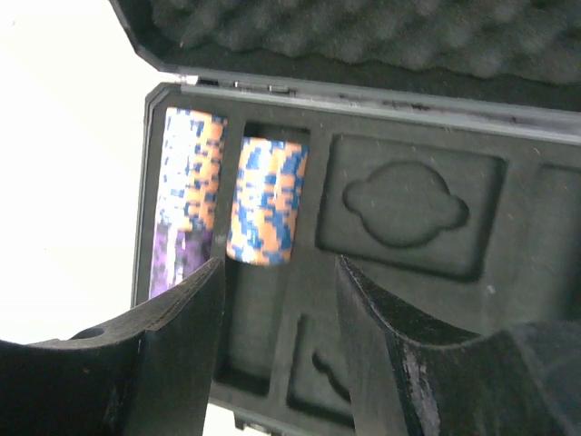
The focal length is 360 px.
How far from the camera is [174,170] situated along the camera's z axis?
206mm

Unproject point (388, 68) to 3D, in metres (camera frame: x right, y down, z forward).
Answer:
(0.050, -0.080, 0.186)

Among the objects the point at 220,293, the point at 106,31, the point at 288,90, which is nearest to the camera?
the point at 220,293

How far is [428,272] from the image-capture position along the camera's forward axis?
198 millimetres

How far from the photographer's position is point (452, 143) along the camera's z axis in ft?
0.595

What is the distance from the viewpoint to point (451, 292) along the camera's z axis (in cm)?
19.1

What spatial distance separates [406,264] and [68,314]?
32.3 centimetres

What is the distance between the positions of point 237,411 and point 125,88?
0.258 m

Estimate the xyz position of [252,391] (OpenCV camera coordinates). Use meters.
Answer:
(-0.027, 0.114, 0.236)

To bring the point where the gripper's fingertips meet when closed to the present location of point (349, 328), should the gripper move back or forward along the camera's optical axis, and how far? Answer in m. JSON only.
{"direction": "back", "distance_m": 0.045}

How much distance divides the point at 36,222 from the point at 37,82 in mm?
127

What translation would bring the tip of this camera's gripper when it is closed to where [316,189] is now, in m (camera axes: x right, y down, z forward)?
(0.019, -0.037, 0.053)

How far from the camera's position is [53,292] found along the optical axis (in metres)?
0.343

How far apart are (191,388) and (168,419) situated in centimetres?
1.6

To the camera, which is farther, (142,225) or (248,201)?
(142,225)

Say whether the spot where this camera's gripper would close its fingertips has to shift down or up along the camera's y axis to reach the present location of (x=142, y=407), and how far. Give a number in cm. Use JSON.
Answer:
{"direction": "down", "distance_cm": 1.7}

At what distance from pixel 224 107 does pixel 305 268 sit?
0.348 feet

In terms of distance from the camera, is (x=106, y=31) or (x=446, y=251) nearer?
(x=446, y=251)

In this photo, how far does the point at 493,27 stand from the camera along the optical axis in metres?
0.159

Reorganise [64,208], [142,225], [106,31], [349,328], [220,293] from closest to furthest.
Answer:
[349,328] < [220,293] < [142,225] < [106,31] < [64,208]

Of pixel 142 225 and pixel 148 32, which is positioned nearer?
pixel 148 32

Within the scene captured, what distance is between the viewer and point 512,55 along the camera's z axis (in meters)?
0.165

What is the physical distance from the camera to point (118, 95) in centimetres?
28.6

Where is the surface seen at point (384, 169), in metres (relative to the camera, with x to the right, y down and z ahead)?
(0.053, -0.030, 0.208)

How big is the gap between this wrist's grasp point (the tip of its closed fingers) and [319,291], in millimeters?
68

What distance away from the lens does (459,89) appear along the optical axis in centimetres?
17.7

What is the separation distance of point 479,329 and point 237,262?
148mm
